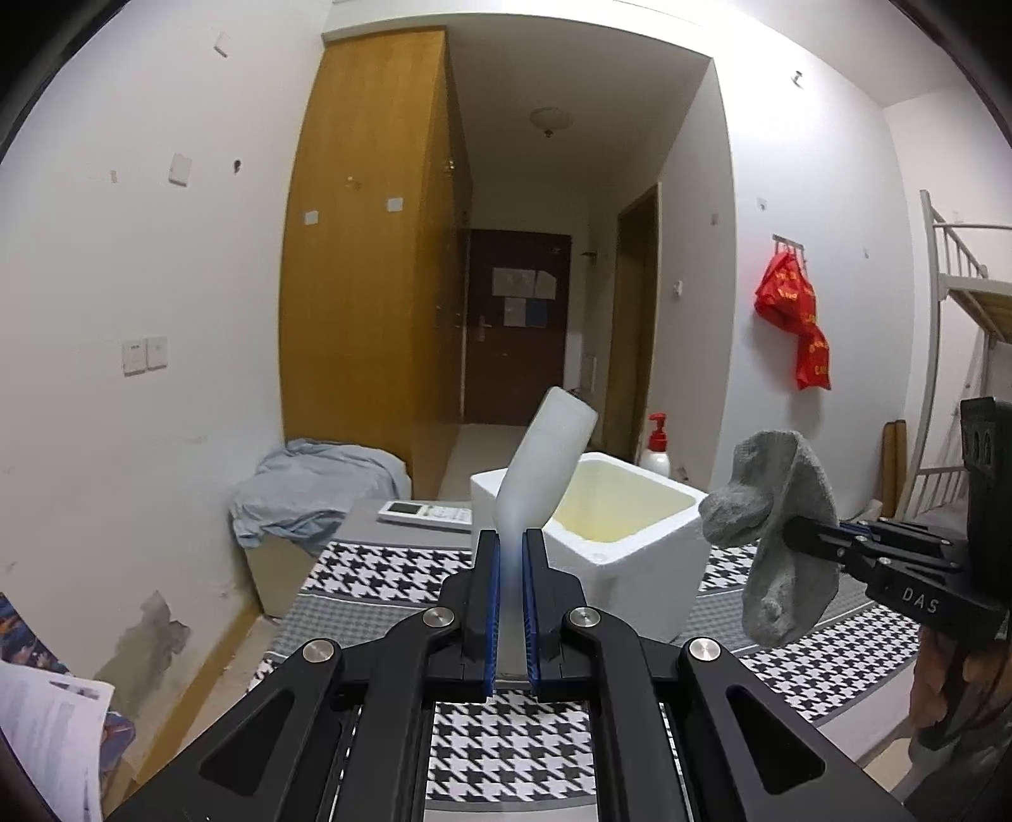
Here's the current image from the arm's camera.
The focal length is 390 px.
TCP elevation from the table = 23.2 centimeters
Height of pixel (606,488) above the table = 13.2 centimeters
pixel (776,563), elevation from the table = 19.3 centimeters
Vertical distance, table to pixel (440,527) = 0.0 centimeters
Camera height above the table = 30.3 centimeters
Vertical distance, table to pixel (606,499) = 11.9 centimeters
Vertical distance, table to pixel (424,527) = 0.0 centimeters
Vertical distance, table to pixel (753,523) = 20.7 centimeters
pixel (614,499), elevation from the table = 12.4 centimeters
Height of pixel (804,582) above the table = 18.7 centimeters
